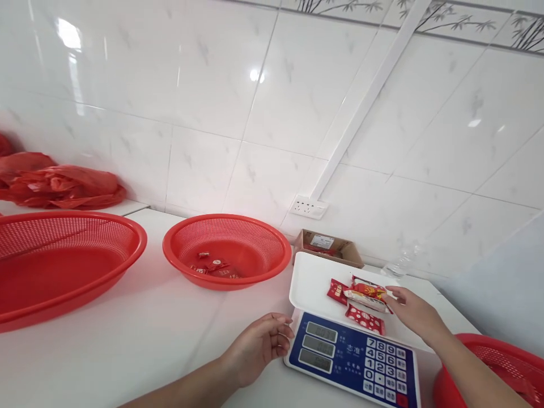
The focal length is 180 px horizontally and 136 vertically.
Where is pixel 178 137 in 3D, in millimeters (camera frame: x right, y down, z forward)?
(-325, -307, 610)

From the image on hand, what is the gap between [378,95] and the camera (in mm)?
491

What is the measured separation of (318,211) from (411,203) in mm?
305

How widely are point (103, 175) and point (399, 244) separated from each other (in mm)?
1173

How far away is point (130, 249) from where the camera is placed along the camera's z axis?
1.344 ft

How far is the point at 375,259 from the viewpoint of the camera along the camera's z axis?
2.366ft

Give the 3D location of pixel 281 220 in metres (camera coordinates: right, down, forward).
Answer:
(0.037, 0.085, 0.703)

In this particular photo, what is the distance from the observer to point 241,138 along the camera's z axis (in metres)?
0.587

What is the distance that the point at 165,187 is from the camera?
0.720 metres

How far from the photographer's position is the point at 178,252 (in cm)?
49.0

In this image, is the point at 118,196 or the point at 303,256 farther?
the point at 118,196

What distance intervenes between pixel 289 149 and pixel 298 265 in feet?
1.510

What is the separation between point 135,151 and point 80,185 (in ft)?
0.793

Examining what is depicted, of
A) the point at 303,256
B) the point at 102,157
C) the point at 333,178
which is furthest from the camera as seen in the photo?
the point at 102,157

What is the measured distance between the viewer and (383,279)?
1.690 ft

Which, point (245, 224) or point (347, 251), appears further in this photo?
point (347, 251)

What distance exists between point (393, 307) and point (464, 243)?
55.7cm

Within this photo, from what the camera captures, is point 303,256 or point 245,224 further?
point 245,224

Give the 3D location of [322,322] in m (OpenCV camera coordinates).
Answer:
(0.102, 0.317, 0.364)

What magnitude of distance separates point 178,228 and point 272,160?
407mm

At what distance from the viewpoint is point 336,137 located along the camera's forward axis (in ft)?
1.782

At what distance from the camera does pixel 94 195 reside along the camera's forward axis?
615mm

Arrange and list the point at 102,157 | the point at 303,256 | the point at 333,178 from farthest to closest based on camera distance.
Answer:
the point at 102,157, the point at 333,178, the point at 303,256
